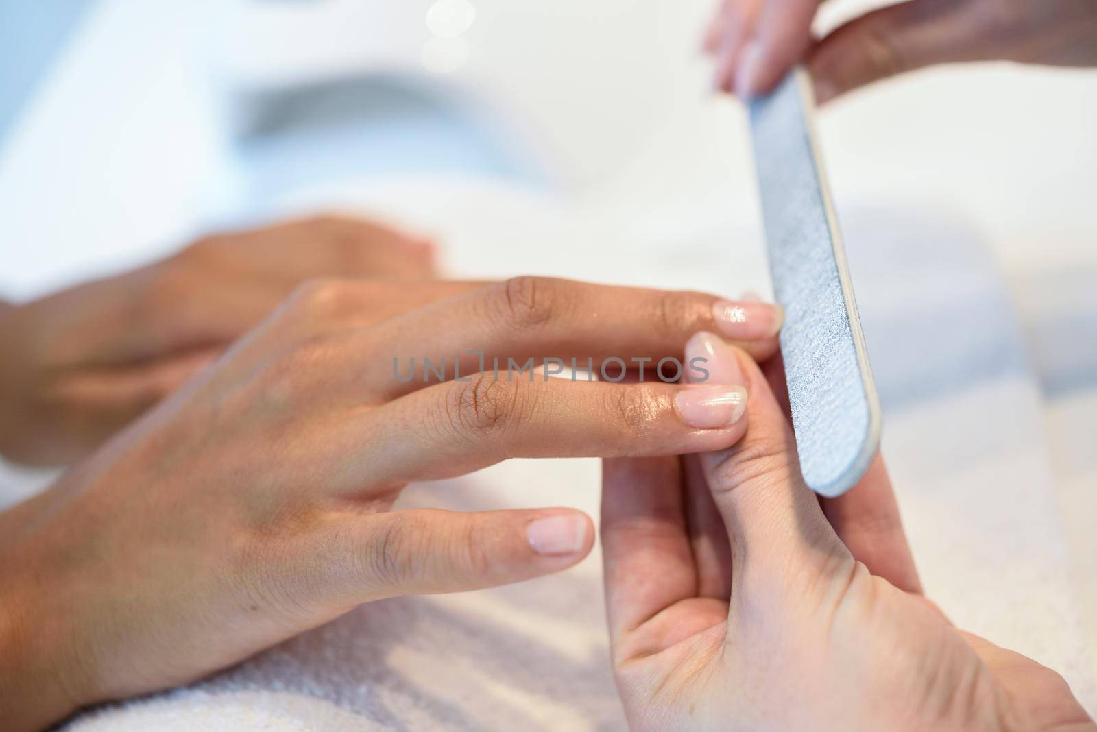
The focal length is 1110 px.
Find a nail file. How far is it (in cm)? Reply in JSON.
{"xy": [812, 295], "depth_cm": 31.6}
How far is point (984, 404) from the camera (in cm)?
41.8
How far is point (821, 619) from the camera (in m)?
0.27
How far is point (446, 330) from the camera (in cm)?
34.9
